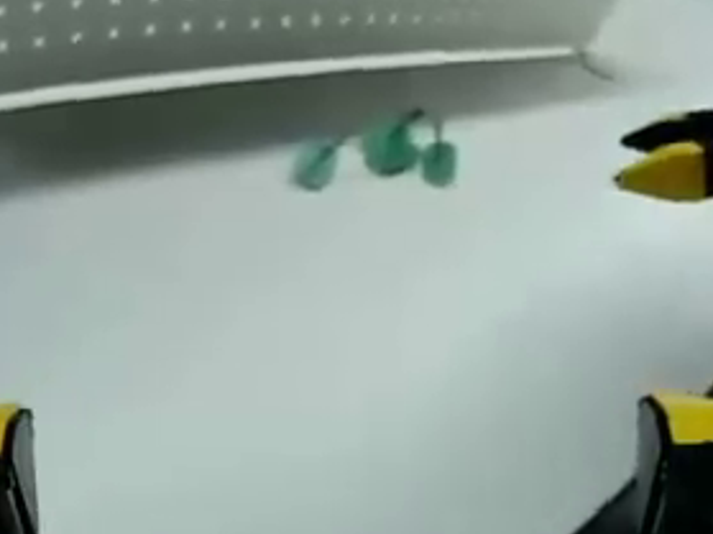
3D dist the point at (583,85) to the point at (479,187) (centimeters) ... 28.1
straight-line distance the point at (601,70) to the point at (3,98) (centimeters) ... 65.1
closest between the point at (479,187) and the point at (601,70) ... point at (479,187)
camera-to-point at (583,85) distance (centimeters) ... 56.3
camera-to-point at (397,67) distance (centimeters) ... 46.7
